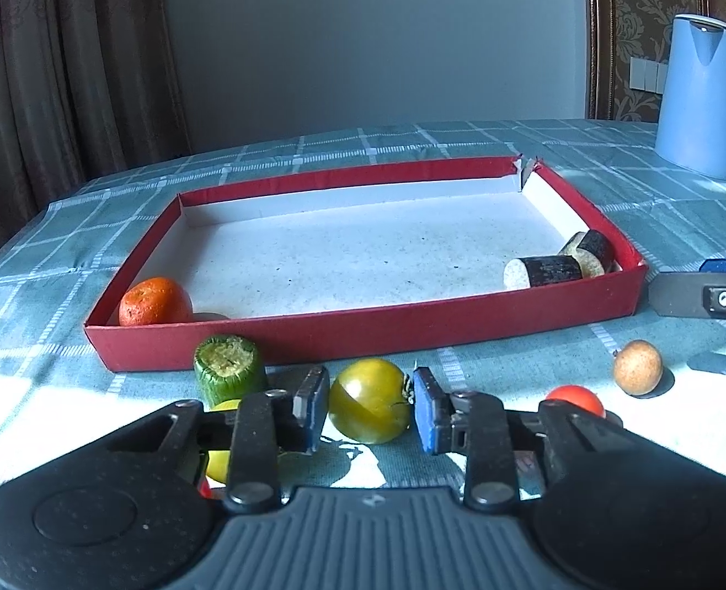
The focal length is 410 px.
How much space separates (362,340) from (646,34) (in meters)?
1.151

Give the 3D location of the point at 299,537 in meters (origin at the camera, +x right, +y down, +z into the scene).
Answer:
(-0.009, 0.036, 0.052)

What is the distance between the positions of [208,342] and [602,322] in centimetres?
20.8

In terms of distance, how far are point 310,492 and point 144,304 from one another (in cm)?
17.8

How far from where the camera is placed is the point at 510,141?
1.685 ft

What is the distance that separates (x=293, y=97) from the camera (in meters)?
1.119

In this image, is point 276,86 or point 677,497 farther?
point 276,86

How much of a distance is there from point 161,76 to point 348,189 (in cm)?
110.4

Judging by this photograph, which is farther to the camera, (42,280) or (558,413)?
(42,280)

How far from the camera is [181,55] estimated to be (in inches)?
41.37

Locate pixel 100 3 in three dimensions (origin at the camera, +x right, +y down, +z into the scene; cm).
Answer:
(-72.5, -77.6, 73.0)

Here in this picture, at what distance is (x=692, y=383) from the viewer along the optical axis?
0.157m

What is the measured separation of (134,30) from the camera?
2.814ft

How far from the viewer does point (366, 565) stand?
47 millimetres

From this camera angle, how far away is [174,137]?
1170 mm

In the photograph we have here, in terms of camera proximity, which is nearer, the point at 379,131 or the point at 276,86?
the point at 379,131

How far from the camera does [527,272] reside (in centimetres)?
19.6

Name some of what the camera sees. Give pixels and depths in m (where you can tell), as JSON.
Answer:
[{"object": "checked counter", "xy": [660, 212], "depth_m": 0.305}, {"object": "tan round fruit", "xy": [639, 367], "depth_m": 0.153}, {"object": "orange", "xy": [155, 301], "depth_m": 0.202}, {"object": "green-yellow tomato", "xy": [370, 400], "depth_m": 0.143}, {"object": "red tray", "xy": [362, 334], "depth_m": 0.192}, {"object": "small red tomato", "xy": [577, 400]}]
